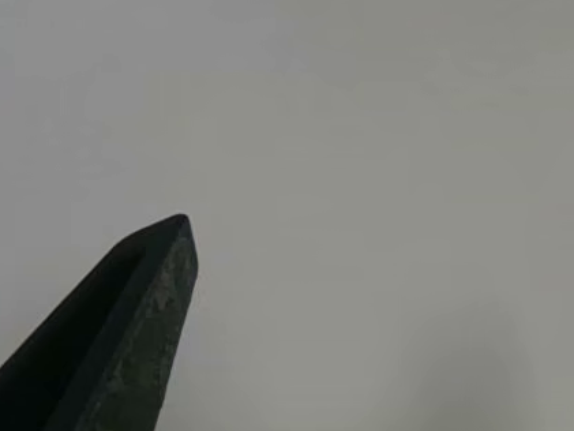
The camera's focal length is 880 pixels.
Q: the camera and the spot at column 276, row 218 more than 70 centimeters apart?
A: Nope.
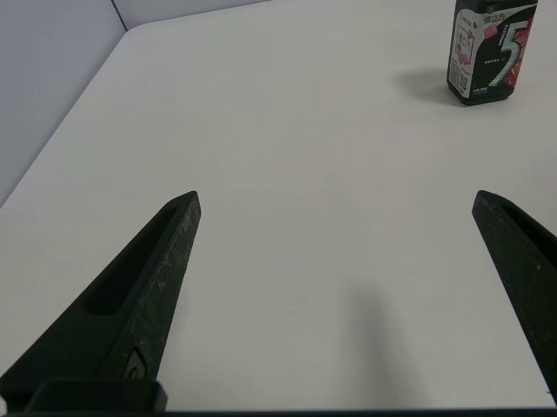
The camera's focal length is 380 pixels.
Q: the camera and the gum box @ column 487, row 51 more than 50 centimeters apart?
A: Nope.
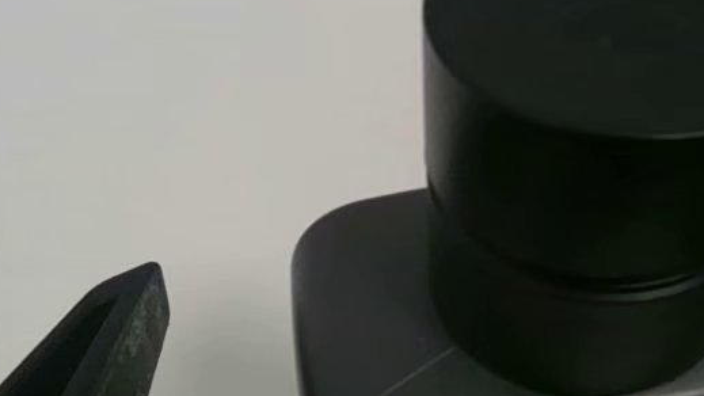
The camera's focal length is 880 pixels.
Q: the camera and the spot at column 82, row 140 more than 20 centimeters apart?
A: Yep.
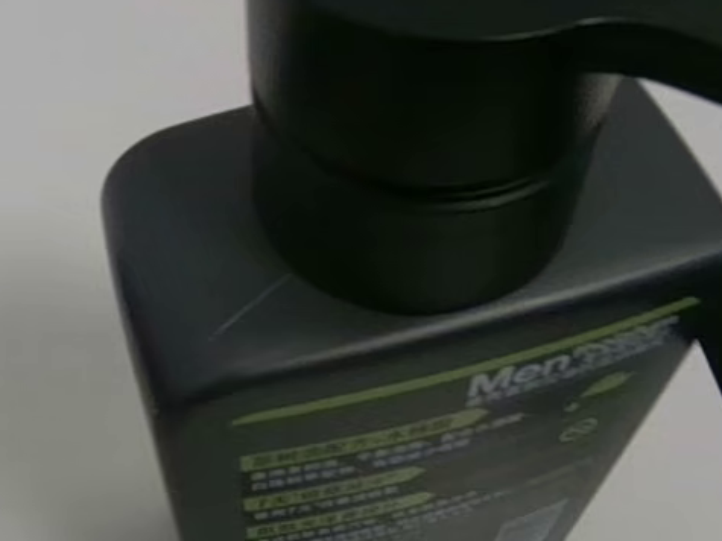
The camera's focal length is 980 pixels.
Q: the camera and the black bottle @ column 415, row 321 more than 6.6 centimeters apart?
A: Yep.
